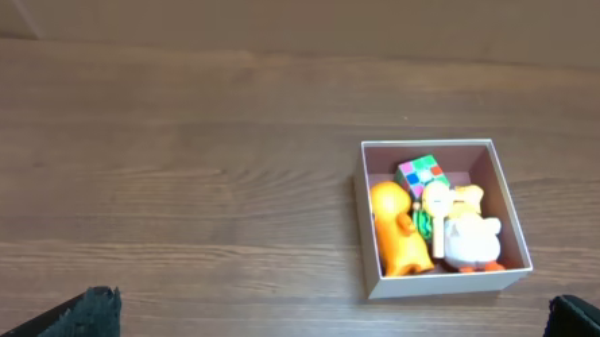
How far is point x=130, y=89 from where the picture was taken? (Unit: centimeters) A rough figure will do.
75 cm.
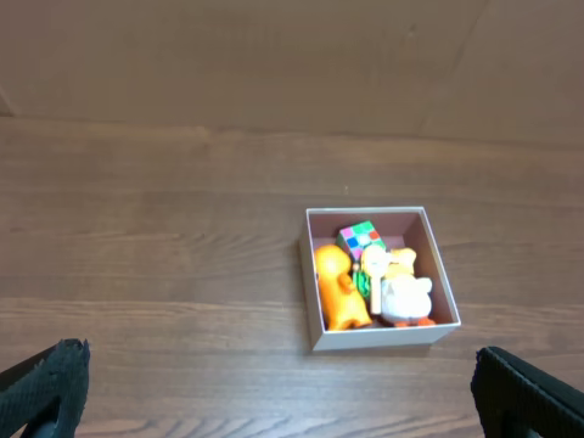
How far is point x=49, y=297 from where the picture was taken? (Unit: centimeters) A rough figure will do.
58 cm.
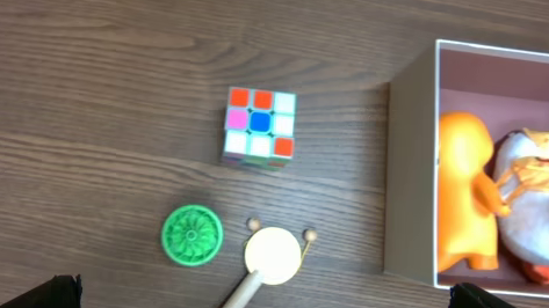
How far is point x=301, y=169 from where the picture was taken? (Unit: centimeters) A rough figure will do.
36 cm.
